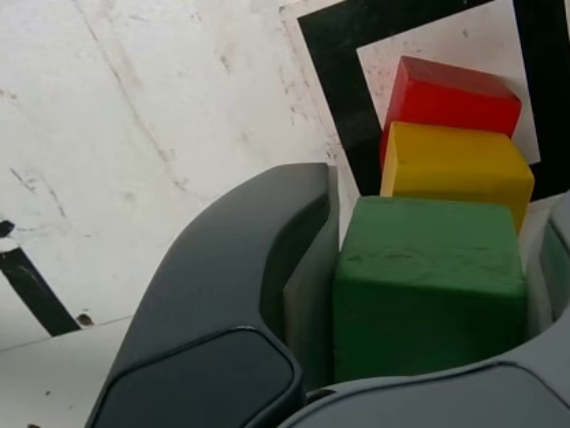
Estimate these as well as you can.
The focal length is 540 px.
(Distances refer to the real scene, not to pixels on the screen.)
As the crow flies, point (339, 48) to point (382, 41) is 1.7 cm.
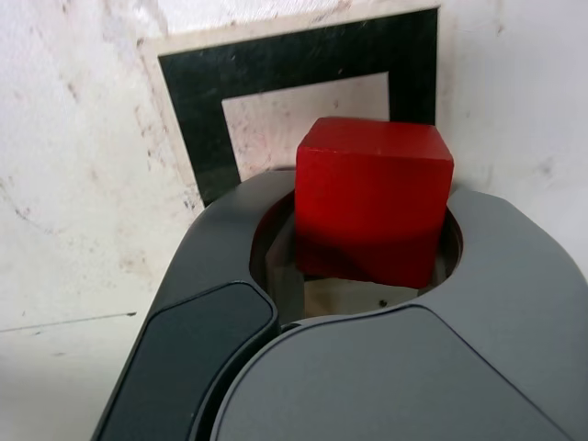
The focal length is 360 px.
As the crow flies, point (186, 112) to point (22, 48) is 5.6 cm.
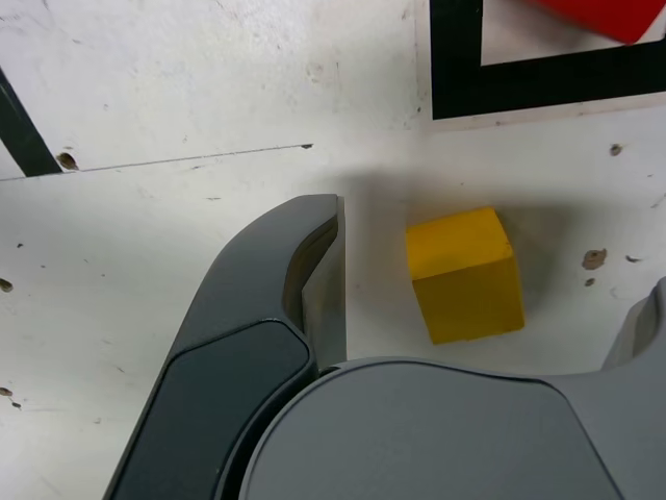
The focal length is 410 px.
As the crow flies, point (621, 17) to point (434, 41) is 5.7 cm.
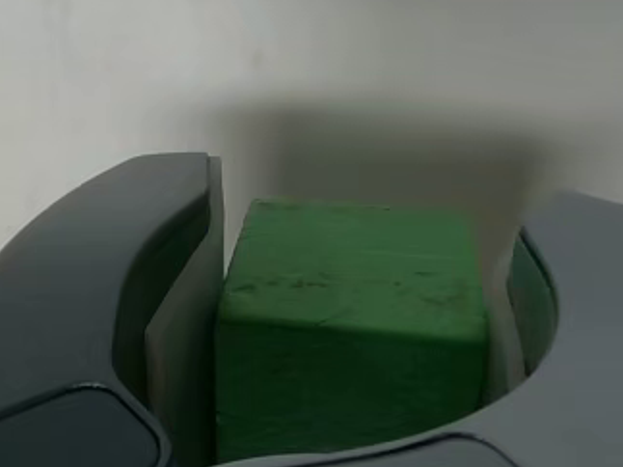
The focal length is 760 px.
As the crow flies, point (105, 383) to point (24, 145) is 12.3 cm.
